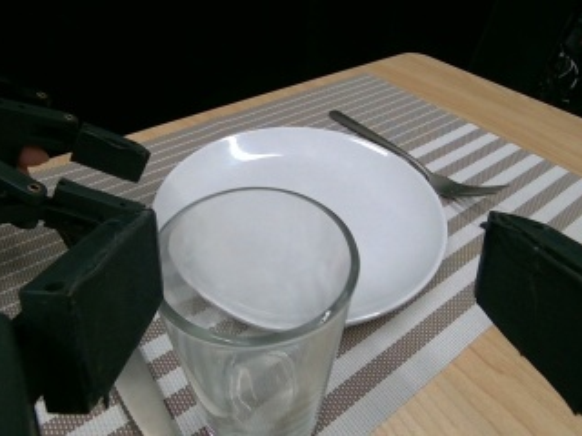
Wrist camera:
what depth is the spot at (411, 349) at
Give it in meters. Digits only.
0.217
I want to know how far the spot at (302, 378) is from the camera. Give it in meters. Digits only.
0.121
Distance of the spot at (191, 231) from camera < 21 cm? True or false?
true
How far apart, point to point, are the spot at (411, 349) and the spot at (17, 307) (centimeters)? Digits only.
22.7
